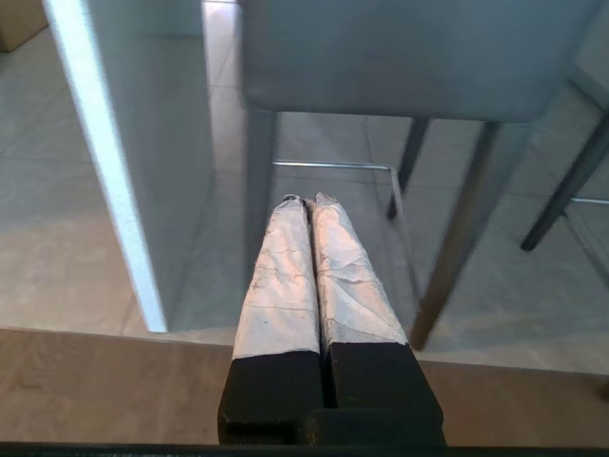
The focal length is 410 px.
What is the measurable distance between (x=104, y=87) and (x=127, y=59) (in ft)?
0.271

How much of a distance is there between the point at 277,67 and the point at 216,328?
609 millimetres

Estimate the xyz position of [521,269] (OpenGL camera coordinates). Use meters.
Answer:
(0.572, -0.109, -1.137)

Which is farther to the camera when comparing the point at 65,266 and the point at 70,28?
the point at 65,266

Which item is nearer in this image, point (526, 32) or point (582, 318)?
point (526, 32)

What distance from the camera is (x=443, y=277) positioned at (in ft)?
2.481

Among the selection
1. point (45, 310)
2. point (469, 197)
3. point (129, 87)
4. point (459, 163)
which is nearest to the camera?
point (129, 87)

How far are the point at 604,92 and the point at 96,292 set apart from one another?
2081mm

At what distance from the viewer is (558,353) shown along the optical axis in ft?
3.136

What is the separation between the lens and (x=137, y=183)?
0.630 meters

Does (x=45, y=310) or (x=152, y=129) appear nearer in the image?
(x=152, y=129)

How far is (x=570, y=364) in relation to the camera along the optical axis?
36.91 inches

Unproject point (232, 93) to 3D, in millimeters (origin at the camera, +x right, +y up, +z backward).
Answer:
(-305, 568, -1722)

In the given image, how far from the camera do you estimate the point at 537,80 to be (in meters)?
0.511

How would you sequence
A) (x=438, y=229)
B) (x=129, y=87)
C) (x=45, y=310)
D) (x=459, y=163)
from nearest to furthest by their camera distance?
(x=129, y=87) < (x=45, y=310) < (x=438, y=229) < (x=459, y=163)

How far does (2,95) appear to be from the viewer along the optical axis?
1.557 meters

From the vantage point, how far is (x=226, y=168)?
1.334m

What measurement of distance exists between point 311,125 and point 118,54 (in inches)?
43.68

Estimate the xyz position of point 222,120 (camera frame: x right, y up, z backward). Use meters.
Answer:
(-0.311, 0.408, -1.550)

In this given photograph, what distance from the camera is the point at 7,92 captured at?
5.177 ft

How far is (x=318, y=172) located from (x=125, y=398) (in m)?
0.885

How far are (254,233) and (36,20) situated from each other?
7.100 feet

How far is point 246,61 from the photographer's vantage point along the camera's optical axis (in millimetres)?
478
